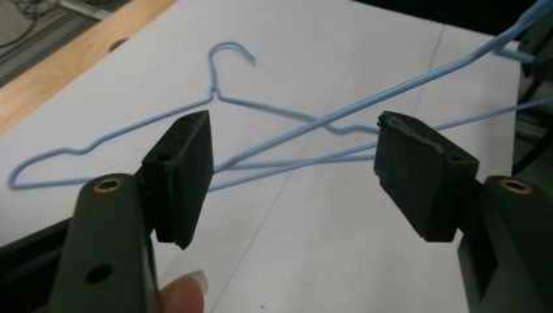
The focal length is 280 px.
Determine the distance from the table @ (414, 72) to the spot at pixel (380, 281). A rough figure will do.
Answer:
27 cm
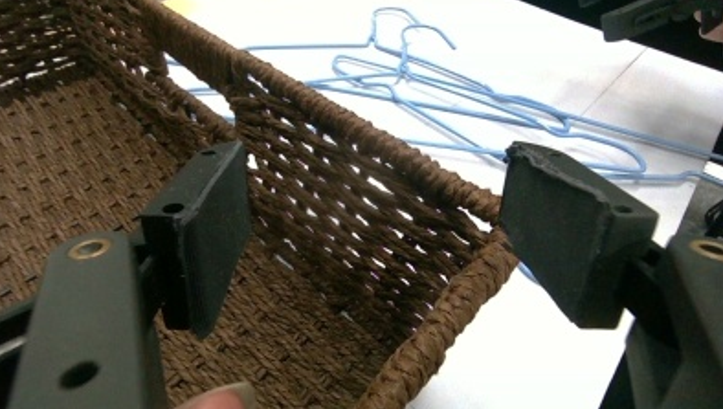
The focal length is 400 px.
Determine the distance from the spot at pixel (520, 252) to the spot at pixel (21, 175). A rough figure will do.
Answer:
31 cm
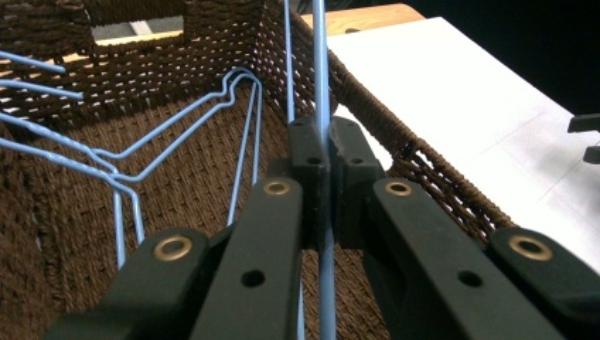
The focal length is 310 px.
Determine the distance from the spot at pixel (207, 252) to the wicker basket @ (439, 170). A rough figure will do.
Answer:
21 cm
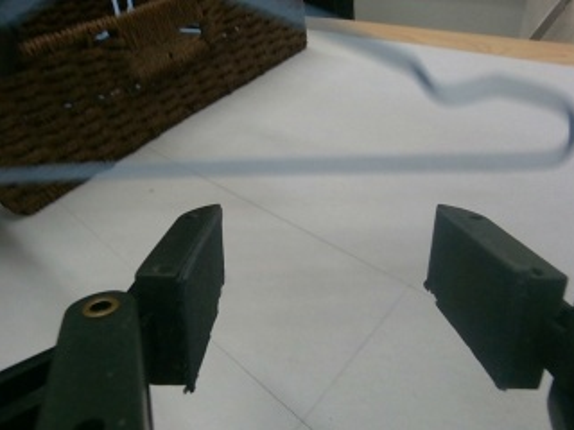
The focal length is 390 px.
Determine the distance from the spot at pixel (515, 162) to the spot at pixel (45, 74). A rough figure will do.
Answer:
35 cm
